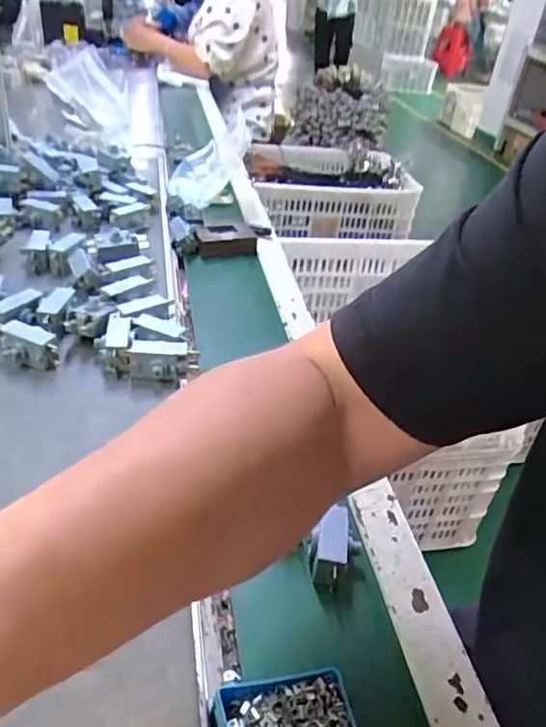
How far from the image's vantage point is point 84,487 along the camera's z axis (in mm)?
162

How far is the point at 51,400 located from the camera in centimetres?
46.3

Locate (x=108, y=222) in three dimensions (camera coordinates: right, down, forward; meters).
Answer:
(-0.202, -0.174, 0.714)

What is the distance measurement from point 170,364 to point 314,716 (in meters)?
0.281

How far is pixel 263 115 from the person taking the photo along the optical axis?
6.093 ft

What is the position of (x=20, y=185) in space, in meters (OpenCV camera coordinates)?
(-0.307, -0.217, 0.707)

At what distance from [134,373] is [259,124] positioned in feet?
5.065

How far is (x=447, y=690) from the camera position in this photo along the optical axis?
340 mm

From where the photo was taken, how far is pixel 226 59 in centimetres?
173.1

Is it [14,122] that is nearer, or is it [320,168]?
[14,122]

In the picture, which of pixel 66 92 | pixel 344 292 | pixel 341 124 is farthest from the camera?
pixel 341 124

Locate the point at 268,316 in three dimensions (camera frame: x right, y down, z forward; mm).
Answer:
(-6, -63, 778)

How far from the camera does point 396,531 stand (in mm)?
428

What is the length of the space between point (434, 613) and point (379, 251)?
0.940 meters

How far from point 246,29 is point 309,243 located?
97.1cm

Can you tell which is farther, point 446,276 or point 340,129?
point 340,129

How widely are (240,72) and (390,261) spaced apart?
954 millimetres

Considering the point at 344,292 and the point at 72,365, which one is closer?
the point at 72,365

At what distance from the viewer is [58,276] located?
0.619 meters

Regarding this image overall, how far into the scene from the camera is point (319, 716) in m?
0.301

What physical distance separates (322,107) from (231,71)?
0.971 metres

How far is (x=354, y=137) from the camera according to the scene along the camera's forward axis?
105.06 inches

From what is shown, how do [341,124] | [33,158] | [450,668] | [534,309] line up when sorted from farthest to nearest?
[341,124]
[33,158]
[450,668]
[534,309]
